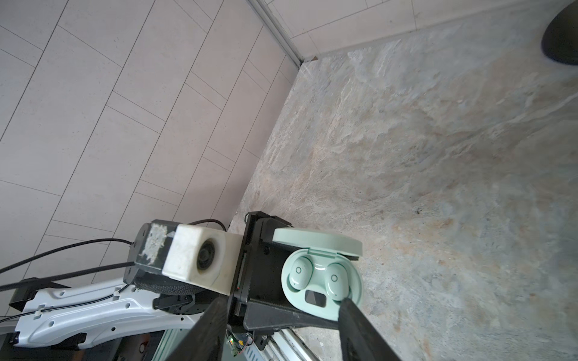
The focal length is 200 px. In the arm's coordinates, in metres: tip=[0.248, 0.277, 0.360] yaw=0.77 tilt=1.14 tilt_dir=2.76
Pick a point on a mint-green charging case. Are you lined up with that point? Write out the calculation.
Mint-green charging case: pixel (322, 278)
Spot straight below the gripper: (330, 312)
Error right in the image: about -0.002 m
Error up in the image: about 0.019 m
Image right, in the arm's axes = (cos(yaw), sin(yaw)) = (cos(0.77), sin(0.77)) = (0.718, 0.696)
Image up, in the arm's axes = (-sin(yaw), cos(yaw)) = (-0.696, 0.718)
Move = error right * image right + error up * image up = -0.002 * (0.718, 0.696) + 0.019 * (-0.696, 0.718) = (-0.015, 0.012) m
Goal = tip + move = (0.248, 0.277) + (-0.015, 0.012) = (0.233, 0.289) m
Length of the move = sqrt((-0.015)^2 + 0.012^2) = 0.019 m
Lined up (within 0.02 m)? 0.019 < 0.02, so yes
